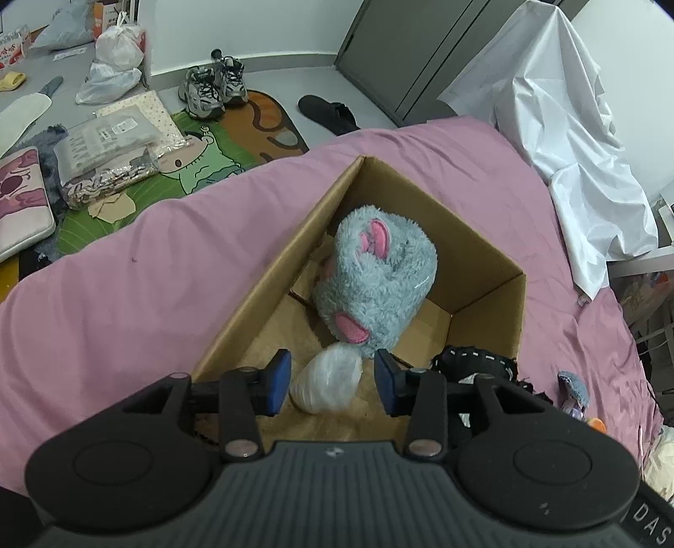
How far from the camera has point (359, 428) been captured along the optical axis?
201mm

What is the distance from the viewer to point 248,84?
0.980 meters

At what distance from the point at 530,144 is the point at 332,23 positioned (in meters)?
1.057

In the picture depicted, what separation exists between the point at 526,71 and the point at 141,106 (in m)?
1.041

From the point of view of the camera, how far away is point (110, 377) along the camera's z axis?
15.8 cm

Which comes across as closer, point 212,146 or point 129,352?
point 129,352

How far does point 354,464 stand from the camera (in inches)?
2.18

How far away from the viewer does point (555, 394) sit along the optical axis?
0.273m

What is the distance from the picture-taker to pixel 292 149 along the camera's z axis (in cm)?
89.6

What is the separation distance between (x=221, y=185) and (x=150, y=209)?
65 mm

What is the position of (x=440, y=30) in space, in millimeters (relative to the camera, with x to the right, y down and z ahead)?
(390, -918, 826)

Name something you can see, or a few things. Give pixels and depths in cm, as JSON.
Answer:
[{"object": "pink bedsheet", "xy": [127, 294], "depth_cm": 18.0}, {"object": "cardboard box", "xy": [270, 269], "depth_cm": 13.7}, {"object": "grey plush toy", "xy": [375, 286], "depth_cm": 17.9}]

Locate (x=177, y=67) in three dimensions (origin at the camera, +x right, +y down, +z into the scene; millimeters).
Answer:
(-543, -741, 801)

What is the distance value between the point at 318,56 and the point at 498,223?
124.6 centimetres

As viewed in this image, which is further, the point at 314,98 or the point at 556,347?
the point at 314,98

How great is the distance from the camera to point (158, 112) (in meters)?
0.752

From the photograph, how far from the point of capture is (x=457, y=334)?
241 mm

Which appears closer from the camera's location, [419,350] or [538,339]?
[419,350]
